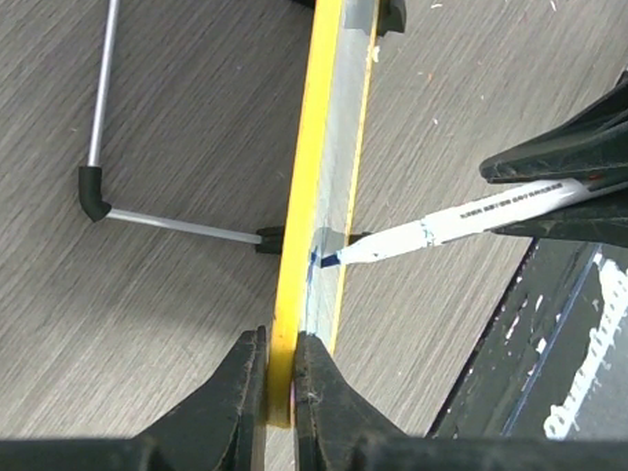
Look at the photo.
How much farther point (134, 131) is than point (563, 230) from the camera: 115 mm.
Of point (101, 193) and the whiteboard at (329, 106), nearest the camera position is the whiteboard at (329, 106).
The distance between the camera and point (485, 259) comes out to 435 mm.
Point (619, 391) has a depth from the camera of 519 mm.
In camera coordinates, point (61, 430) has a depth of 275 mm.
